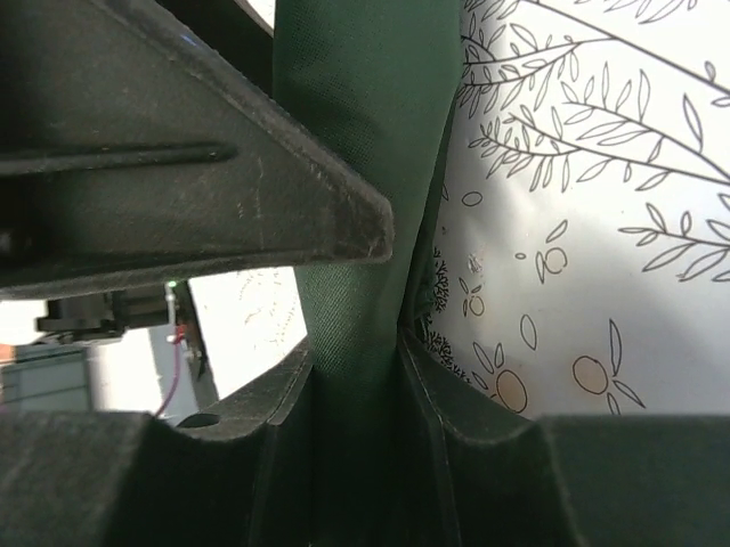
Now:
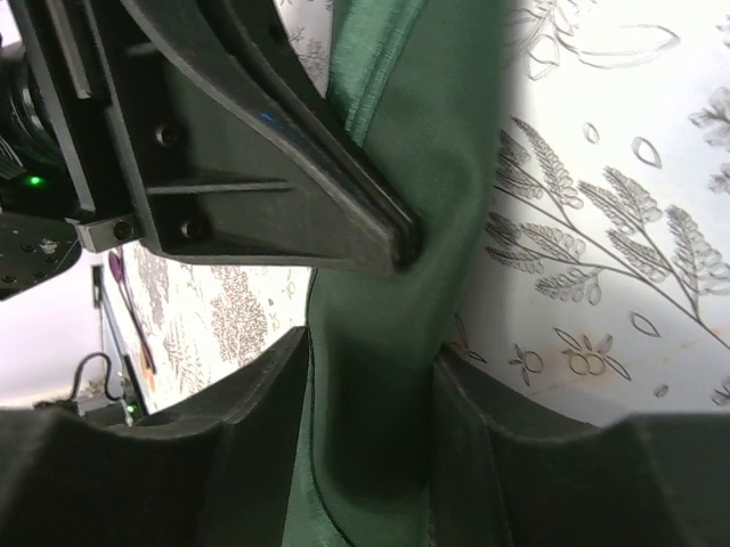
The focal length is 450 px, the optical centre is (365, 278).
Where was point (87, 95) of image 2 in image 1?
out of view
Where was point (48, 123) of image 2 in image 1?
out of view
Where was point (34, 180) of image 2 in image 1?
out of view
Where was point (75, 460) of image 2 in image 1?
on the gripper
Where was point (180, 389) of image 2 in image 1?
[240, 294]
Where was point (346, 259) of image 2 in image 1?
moved
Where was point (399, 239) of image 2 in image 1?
moved
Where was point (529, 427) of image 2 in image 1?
on the gripper
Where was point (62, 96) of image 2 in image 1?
out of view
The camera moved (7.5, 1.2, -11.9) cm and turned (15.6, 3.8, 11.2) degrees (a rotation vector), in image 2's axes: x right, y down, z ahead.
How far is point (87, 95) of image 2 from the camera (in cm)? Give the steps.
In image 1: out of view, so can't triangulate
Depth ≈ 12.7 cm
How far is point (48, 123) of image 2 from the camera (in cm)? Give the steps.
In image 1: out of view, so can't triangulate
Depth ≈ 16.6 cm
